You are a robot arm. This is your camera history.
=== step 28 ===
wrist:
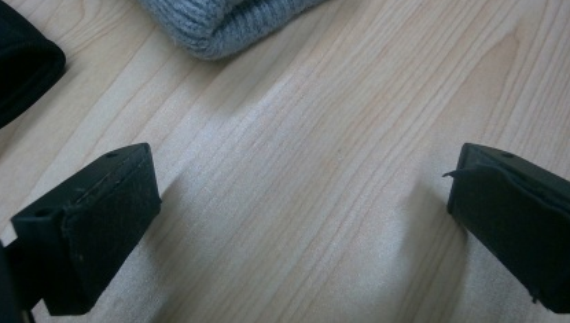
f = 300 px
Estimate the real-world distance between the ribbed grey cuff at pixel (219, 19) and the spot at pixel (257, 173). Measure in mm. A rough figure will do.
51 mm.

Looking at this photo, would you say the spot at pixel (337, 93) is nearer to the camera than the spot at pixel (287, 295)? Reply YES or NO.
NO.

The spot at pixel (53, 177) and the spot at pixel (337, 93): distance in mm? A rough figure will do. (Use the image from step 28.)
102 mm.

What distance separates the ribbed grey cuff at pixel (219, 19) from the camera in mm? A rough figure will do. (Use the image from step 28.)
95 mm.

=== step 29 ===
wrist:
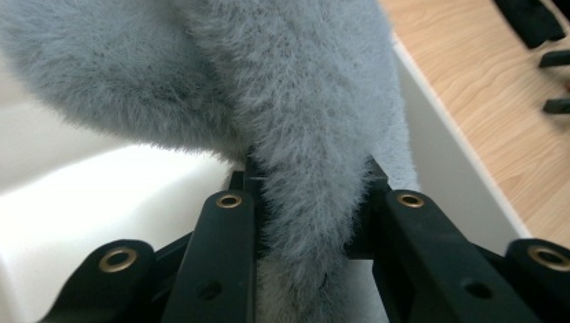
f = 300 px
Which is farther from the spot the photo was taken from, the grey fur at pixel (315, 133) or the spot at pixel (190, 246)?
The grey fur at pixel (315, 133).

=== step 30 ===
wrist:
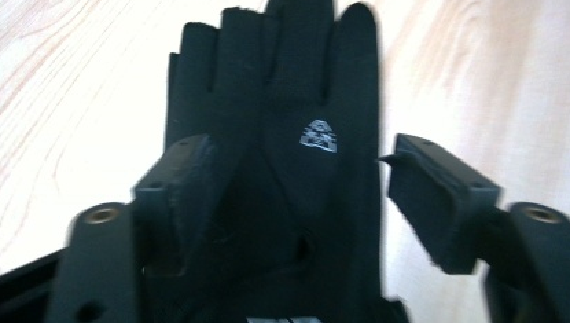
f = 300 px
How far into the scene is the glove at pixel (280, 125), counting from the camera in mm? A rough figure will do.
155 mm.

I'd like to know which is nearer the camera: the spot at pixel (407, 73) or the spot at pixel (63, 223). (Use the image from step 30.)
The spot at pixel (63, 223).

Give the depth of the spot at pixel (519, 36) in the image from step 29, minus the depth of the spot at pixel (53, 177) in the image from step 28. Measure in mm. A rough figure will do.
352 mm.

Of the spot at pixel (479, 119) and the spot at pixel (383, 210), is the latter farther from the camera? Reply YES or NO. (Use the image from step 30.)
NO.

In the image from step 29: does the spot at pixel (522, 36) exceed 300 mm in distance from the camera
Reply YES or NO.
YES.

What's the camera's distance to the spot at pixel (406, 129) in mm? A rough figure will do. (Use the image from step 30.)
160 mm.

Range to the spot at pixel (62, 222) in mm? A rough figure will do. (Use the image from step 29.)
183 mm.

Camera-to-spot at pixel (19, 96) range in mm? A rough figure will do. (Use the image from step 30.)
158 mm.

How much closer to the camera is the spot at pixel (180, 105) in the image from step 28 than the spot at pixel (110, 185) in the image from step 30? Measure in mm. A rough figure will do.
37 mm.

